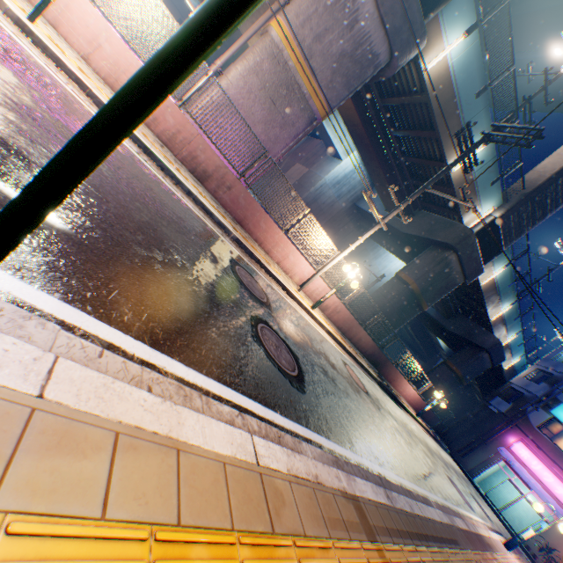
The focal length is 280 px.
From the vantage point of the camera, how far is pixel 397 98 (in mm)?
13680

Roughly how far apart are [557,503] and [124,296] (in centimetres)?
3266

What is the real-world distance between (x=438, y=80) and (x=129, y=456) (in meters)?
15.5

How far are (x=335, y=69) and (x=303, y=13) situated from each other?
5.91 feet

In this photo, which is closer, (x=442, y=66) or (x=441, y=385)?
(x=442, y=66)

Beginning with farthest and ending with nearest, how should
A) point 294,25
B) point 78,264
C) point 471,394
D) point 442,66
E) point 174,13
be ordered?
point 471,394 > point 174,13 > point 442,66 > point 294,25 > point 78,264

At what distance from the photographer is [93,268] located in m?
2.22

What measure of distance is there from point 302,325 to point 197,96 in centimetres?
688

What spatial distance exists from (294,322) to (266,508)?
579cm

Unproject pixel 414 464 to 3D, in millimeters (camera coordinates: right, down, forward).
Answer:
(3706, 5101, 7828)

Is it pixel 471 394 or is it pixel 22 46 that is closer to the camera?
pixel 22 46

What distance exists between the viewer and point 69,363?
1.28m

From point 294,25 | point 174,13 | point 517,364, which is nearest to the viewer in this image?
point 294,25

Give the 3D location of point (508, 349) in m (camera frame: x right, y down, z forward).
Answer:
(21.94, 6.58, 27.16)

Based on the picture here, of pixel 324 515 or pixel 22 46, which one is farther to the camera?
pixel 22 46

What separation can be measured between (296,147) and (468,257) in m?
19.8

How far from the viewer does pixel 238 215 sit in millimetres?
9648

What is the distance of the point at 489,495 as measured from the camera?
24.8 metres

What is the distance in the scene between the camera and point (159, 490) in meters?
1.23

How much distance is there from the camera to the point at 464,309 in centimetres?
2666

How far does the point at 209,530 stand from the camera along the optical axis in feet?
4.24

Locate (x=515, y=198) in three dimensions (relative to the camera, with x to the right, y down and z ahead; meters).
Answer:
(13.42, -4.76, 16.11)

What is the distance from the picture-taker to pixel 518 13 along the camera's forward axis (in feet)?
68.2
